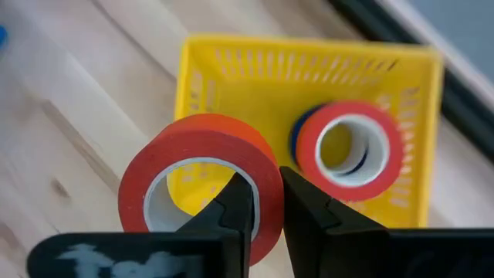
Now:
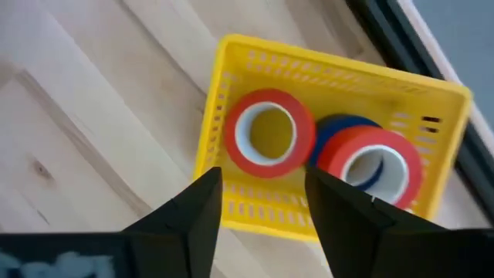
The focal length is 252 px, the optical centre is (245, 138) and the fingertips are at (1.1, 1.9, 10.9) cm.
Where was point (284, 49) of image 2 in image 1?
[249, 40]
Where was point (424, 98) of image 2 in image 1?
[398, 71]
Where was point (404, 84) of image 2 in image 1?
[377, 60]
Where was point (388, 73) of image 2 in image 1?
[360, 50]
